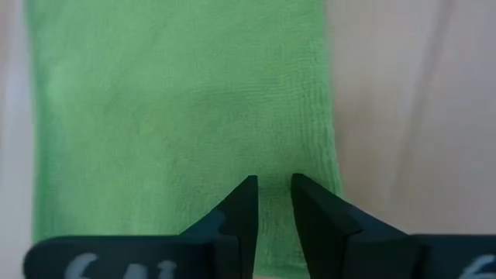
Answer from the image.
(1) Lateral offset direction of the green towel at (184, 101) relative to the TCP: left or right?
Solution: left
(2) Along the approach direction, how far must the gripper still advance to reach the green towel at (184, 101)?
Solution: roughly 2.3 cm
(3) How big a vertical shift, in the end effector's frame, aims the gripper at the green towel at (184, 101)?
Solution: up: 3.3 cm
